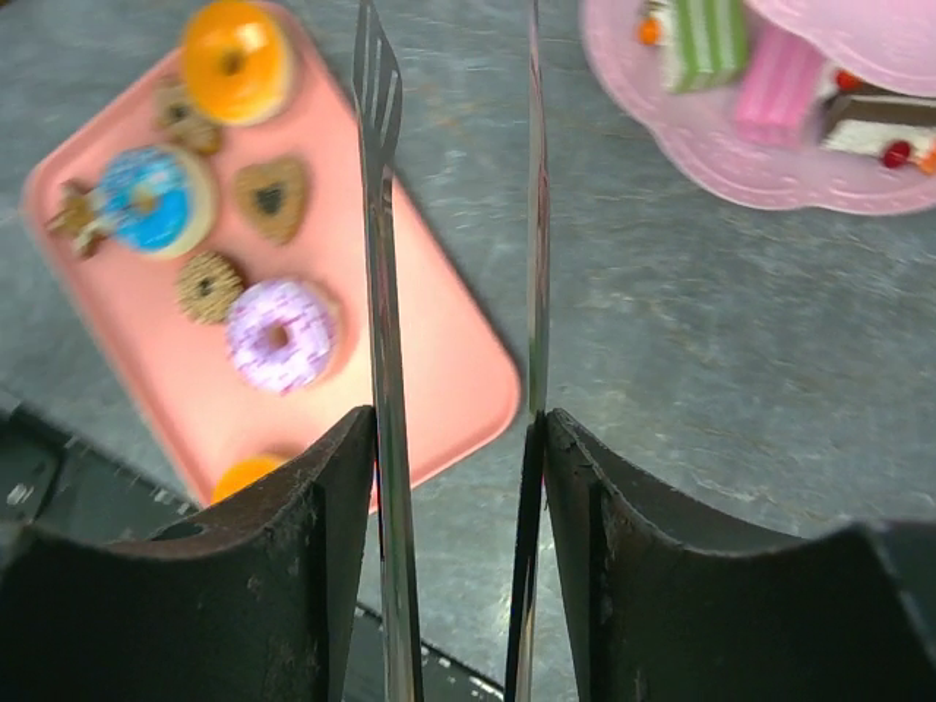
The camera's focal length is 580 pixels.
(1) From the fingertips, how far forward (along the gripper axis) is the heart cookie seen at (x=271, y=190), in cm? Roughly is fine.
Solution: About 22 cm.
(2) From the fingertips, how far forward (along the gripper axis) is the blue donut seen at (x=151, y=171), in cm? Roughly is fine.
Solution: About 21 cm.
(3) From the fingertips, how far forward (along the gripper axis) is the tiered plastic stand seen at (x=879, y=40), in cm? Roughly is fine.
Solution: About 13 cm.
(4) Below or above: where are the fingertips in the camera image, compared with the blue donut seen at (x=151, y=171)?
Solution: Below.
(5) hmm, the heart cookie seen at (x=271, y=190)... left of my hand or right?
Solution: Left.
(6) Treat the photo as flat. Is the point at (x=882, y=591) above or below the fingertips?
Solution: Below.
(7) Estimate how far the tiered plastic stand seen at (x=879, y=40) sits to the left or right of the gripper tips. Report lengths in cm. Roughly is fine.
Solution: Right by 15 cm.
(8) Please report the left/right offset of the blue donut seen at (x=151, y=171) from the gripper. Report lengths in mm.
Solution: Left by 180 mm.
